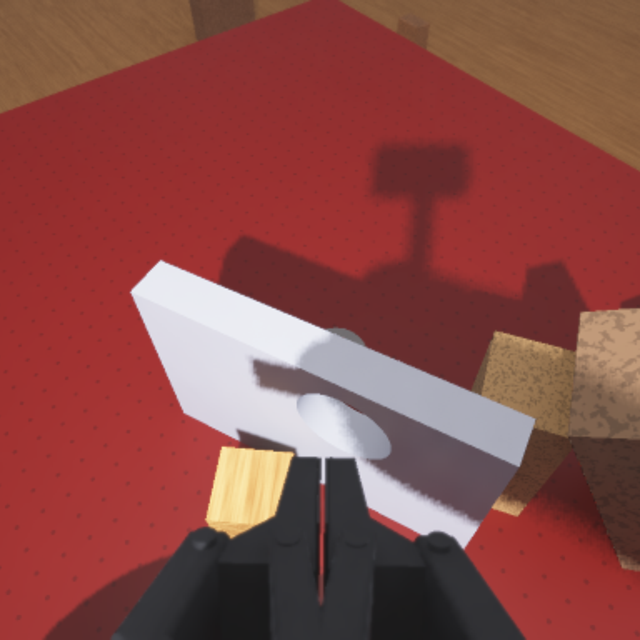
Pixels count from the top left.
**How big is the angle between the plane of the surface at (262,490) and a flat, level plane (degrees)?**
0°.

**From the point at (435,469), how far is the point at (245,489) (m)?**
0.102 metres.

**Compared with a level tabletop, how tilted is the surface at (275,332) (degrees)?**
0°.

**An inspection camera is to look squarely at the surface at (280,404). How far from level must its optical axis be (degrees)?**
0°.

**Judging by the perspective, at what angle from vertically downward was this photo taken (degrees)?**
37°.

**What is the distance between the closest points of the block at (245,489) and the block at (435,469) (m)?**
0.005 metres.

